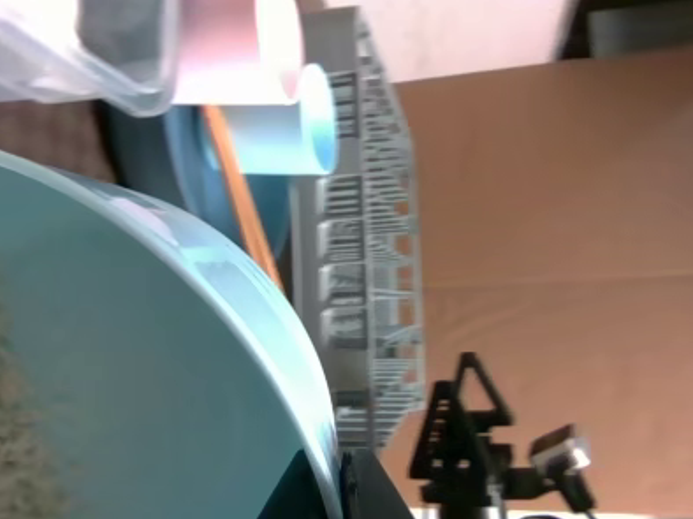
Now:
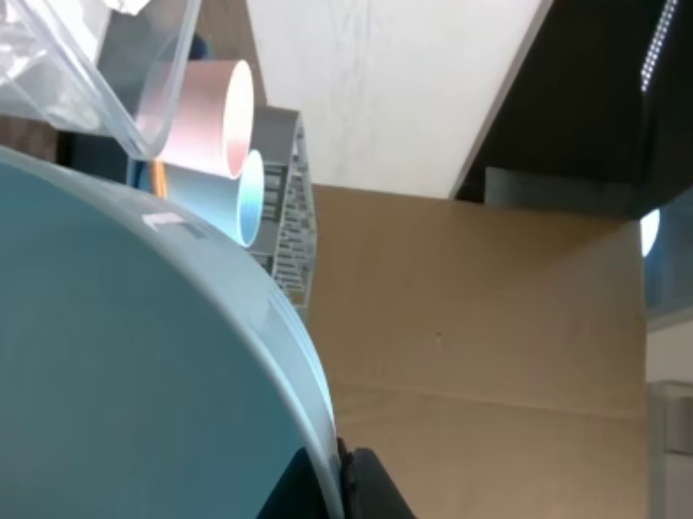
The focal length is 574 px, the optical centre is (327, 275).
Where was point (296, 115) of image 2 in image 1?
[353, 11]
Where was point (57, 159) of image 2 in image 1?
[95, 129]
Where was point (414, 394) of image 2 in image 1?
[547, 284]
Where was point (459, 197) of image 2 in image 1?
[564, 57]
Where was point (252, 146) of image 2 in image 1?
[307, 62]
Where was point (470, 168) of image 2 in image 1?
[573, 19]
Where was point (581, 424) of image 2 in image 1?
out of view
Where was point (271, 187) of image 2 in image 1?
[343, 100]
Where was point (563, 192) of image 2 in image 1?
[692, 17]
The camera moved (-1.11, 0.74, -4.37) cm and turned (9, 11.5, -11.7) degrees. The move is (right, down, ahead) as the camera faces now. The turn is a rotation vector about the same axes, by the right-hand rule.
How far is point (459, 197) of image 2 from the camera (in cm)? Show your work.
Same point in image 1: (564, 57)
Lens distortion: small
Corrected for the turn = (564, 57) rotated by (-9, -11.5, 11.7) degrees = (458, 200)
Parallax in y = 200 - 197 = 3 px, too small to triangulate
Depth by eye ~ 121.3 cm
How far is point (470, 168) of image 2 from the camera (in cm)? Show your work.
Same point in image 1: (573, 19)
Lens distortion: small
Corrected for the turn = (573, 19) rotated by (-9, -11.5, 11.7) degrees = (470, 170)
Parallax in y = 170 - 168 = 2 px, too small to triangulate
Depth by eye ~ 107.1 cm
